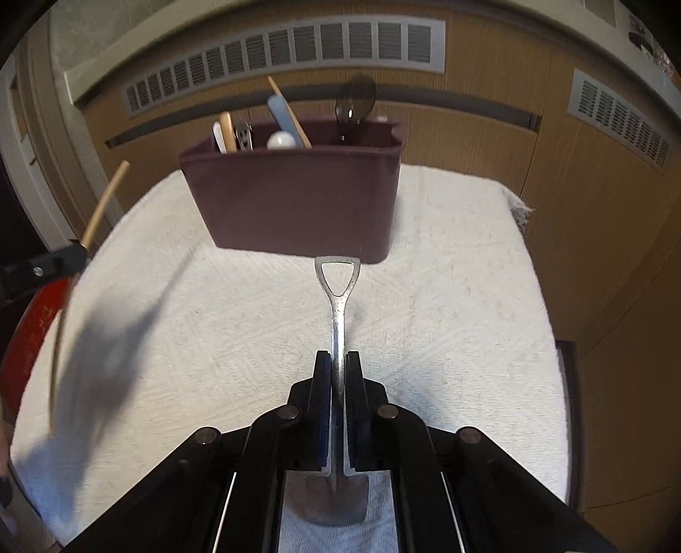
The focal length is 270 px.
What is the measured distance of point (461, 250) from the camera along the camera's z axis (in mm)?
237

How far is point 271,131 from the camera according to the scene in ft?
0.735

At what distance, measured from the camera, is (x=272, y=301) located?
8.14 inches

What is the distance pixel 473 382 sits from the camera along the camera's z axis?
0.499 feet

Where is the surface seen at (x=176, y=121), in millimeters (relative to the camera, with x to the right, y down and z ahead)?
(-306, -297, 374)

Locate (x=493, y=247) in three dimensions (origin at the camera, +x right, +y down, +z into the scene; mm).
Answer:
(153, -30, 238)

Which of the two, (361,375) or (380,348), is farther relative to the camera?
(380,348)

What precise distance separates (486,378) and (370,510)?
11.3cm

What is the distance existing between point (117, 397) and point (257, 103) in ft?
1.391

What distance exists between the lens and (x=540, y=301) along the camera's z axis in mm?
192

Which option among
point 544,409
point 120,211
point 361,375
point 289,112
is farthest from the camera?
point 120,211

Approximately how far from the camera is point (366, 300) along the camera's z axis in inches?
8.00

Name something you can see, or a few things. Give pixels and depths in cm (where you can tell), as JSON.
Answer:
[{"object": "small metal shovel-shaped spoon", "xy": [338, 298]}, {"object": "dark maroon utensil holder", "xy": [295, 198], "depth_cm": 19.2}, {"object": "white towel", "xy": [448, 320], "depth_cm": 18.7}]

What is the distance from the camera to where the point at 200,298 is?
0.211 meters

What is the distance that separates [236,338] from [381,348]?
10.5 cm

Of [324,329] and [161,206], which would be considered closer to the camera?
[324,329]

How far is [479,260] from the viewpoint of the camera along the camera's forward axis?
22.6cm

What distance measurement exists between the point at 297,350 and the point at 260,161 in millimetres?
134
